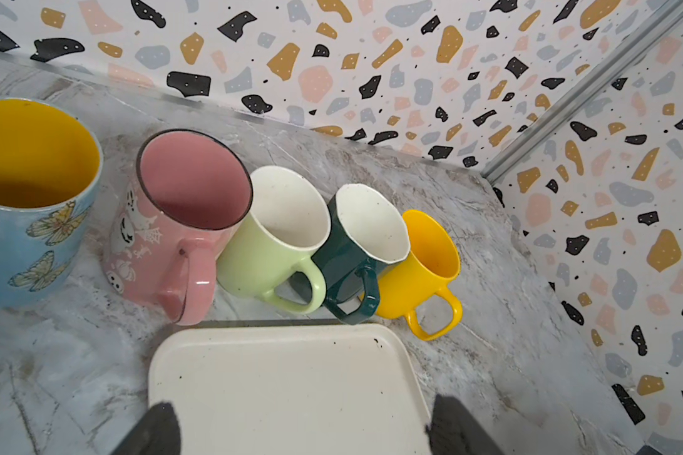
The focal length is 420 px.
**Suppose the robot spins its wrist half a turn around the camera's viewing axis. Would the pink mug at (x=188, y=199) then appear right or left of the yellow mug at (x=422, y=275)?**
right

**If someone said the pink mug at (x=188, y=199) is to the right of the yellow mug at (x=422, y=275) in this photo, would they be right?**
no

**After a quarter turn clockwise of the image, which of the pink mug at (x=188, y=199) or the yellow mug at (x=422, y=275) lies closer to the left edge?**
the yellow mug

